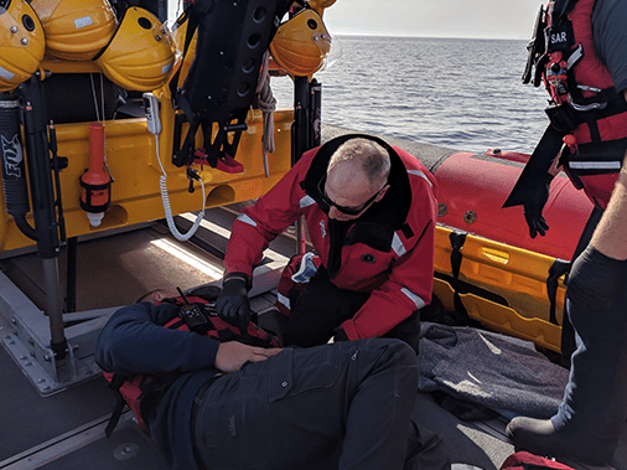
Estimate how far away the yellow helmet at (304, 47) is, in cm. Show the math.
Edge pixels: (303, 9), (303, 76)
Physical span: about 30.7 cm
Span in the image = 76 - 9 = 67 px
Focal length: about 560 px
Depth = focal length * physical span / span in the image = 560 * 30.7 / 67 = 256.6 cm
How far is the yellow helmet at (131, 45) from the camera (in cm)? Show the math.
Edge pixels: (156, 17), (114, 83)
Physical span: about 29.4 cm
Span in the image = sqrt((156 - 114)^2 + (83 - 17)^2) = 78 px
Depth = focal length * physical span / span in the image = 560 * 29.4 / 78 = 211.1 cm
